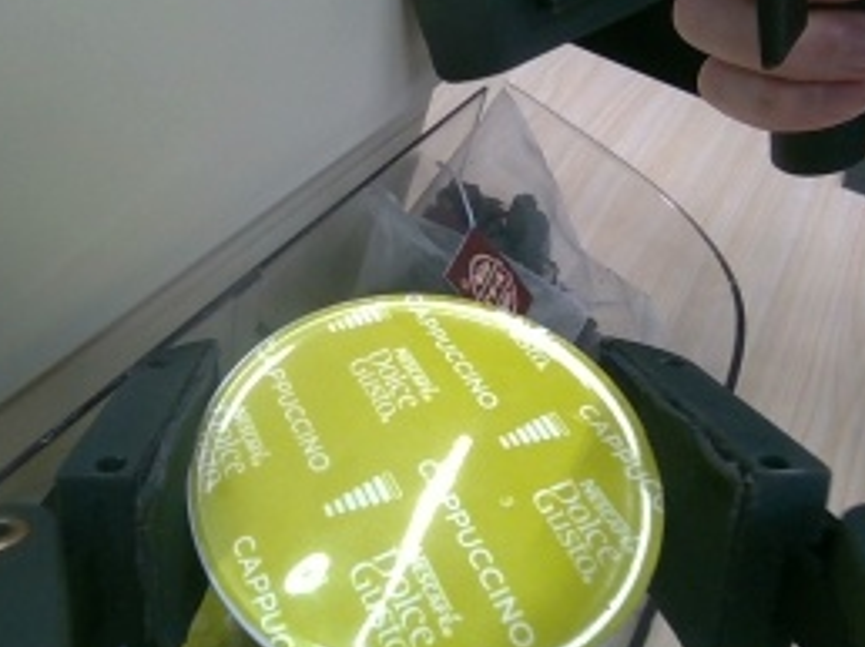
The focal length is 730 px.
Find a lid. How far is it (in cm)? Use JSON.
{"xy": [430, 511], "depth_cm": 7.0}
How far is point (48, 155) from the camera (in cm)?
7.9
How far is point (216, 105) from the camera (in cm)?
9.8
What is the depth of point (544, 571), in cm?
6.8
